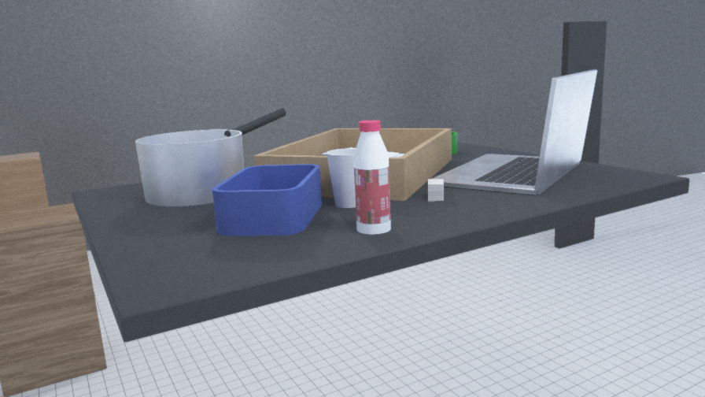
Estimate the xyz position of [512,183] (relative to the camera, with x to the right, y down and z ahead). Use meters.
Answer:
(0.292, -0.028, 1.023)

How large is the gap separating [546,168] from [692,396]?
4.795ft

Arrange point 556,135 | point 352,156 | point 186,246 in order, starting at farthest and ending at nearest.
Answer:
point 556,135
point 352,156
point 186,246

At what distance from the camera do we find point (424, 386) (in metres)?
2.07

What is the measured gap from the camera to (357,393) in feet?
6.71

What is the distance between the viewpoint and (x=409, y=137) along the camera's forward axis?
1359mm

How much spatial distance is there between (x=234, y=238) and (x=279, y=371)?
1531 millimetres

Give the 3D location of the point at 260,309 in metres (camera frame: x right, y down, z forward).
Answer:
(-0.454, 0.551, 2.776)

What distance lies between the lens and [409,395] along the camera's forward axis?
2017 mm

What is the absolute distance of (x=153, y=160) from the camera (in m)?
1.01

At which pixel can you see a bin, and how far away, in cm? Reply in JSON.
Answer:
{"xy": [267, 204], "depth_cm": 81.6}

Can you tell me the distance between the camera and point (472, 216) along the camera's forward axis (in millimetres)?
875

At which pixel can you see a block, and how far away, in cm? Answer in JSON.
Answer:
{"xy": [436, 190], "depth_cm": 97.1}

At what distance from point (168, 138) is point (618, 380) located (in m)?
1.79

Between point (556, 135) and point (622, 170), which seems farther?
point (622, 170)

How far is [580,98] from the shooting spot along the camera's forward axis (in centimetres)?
108.6

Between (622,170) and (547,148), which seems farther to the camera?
(622,170)

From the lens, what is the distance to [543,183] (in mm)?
986

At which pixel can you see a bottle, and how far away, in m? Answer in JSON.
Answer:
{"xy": [371, 180], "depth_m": 0.791}

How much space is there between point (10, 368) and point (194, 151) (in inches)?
65.58

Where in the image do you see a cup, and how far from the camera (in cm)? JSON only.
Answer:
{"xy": [342, 176], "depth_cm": 94.0}
